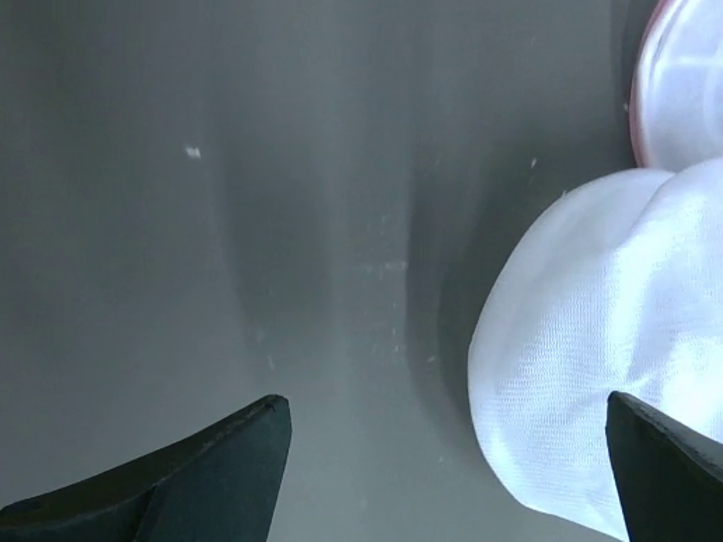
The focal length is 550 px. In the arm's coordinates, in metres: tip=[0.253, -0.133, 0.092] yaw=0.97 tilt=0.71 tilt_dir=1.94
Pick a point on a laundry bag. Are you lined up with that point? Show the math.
Laundry bag: pixel (709, 290)
Where the gripper would land if it went straight down: (360, 333)
Error right in the image ≈ 0.090 m
Error up in the image ≈ 0.025 m
Image right, in the arm's axes = (cos(yaw), sin(yaw)) = (cos(0.97), sin(0.97)) = (0.565, 0.825)
Image up, in the arm's axes = (-sin(yaw), cos(yaw)) = (-0.825, 0.565)
Move = error right * image right + error up * image up = 0.090 * (0.565, 0.825) + 0.025 * (-0.825, 0.565) = (0.030, 0.088) m
Target = tip + move = (0.253, -0.133) + (0.030, 0.088) = (0.283, -0.045) m
Length of the move = sqrt(0.030^2 + 0.088^2) = 0.093 m
Lined up (within 0.02 m)? 0.093 >= 0.02, so no
